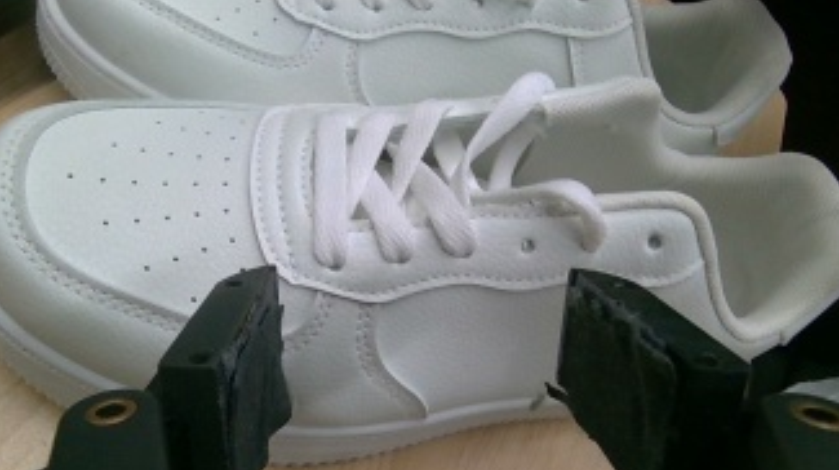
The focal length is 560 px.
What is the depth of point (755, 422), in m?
0.069
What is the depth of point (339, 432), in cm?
15.9
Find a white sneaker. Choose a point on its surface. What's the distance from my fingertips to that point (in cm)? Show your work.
Where the fingertips would meet: at (416, 312), depth ≈ 11.2 cm
White sneaker: at (259, 47), depth ≈ 18.5 cm
Forward = object depth − fingertip depth = 18.5 − 11.2 = 7.3 cm
Right of the fingertips ≈ -4.5 cm
Down from the fingertips ≈ -8.6 cm
Distance = √(forward² + right² + down²) = √(7.3² + (-4.5)² + (-8.6)²) = 12.1 cm
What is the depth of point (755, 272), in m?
0.199
